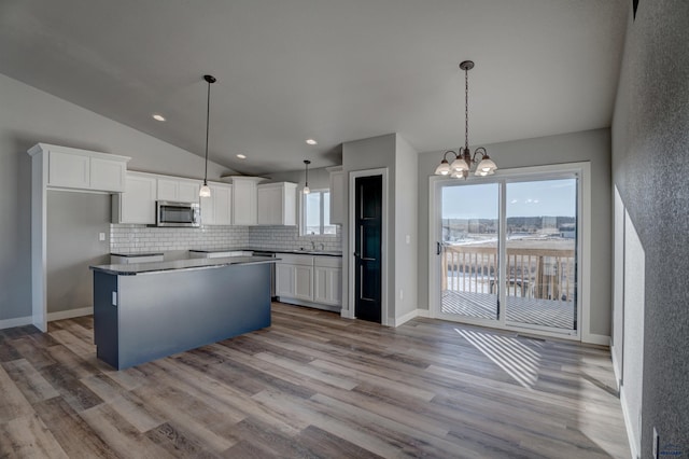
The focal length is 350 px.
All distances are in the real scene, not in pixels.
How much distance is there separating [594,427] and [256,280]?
3667 millimetres

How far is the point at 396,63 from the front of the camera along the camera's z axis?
3.23m

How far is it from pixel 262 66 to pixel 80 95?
10.4 feet

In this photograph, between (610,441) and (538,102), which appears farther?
(538,102)

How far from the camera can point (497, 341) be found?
4164mm

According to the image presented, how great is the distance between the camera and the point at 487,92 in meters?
3.53

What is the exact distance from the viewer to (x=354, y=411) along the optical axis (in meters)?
2.58

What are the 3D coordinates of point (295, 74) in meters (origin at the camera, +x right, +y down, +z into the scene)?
(-0.51, -1.61, 3.68)

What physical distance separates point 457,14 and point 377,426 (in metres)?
2.97

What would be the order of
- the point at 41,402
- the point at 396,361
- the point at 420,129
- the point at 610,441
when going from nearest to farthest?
the point at 610,441, the point at 41,402, the point at 396,361, the point at 420,129

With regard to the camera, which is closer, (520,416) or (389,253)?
(520,416)

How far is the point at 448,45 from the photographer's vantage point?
115 inches

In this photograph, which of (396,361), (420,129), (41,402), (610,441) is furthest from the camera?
(420,129)

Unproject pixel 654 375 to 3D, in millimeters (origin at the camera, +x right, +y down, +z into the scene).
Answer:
(1325, 625, 1507)

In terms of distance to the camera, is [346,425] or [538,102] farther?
[538,102]

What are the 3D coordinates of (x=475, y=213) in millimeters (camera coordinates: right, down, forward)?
(1835, -219, 4938)

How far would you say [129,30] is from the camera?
11.0ft

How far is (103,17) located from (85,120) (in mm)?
2773

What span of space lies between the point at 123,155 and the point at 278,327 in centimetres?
377

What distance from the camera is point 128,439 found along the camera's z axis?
2225 millimetres

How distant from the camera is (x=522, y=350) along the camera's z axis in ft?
12.6

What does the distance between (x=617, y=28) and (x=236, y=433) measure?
12.6 feet

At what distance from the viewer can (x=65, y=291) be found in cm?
512
